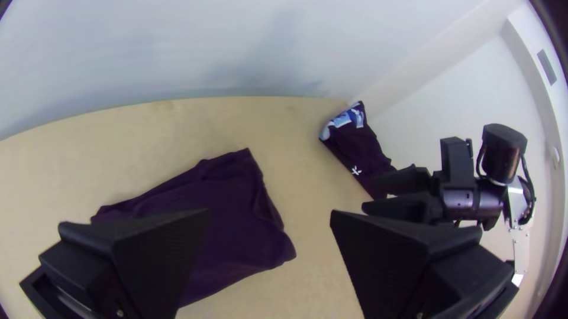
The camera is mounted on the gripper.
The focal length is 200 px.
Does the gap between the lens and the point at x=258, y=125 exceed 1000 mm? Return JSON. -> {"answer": false}
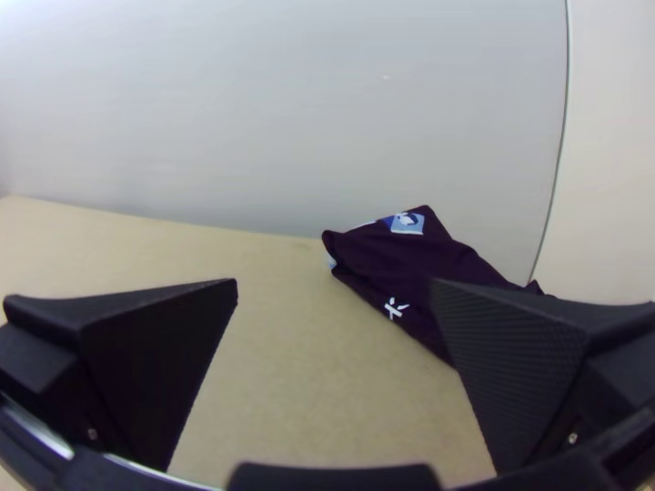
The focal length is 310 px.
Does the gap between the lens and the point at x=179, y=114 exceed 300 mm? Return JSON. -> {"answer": true}
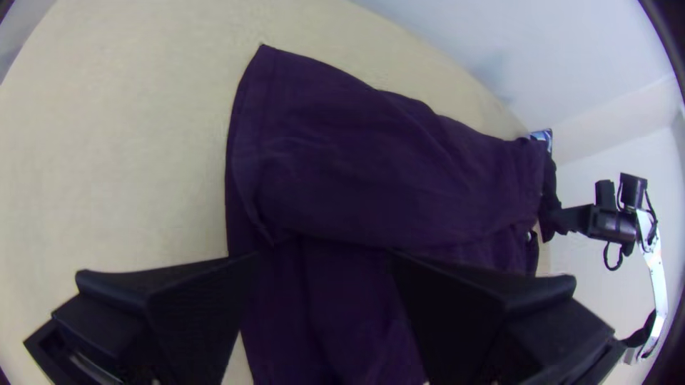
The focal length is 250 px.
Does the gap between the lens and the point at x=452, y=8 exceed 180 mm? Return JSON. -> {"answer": true}
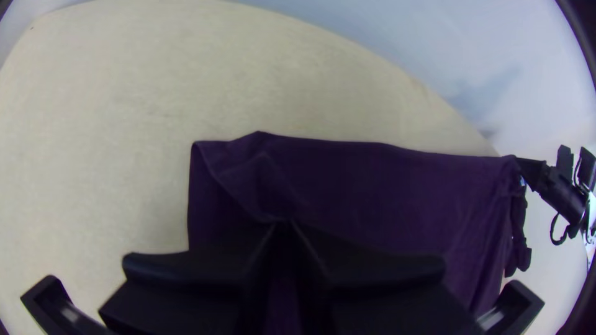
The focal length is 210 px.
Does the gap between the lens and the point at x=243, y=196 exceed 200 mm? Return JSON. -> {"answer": false}
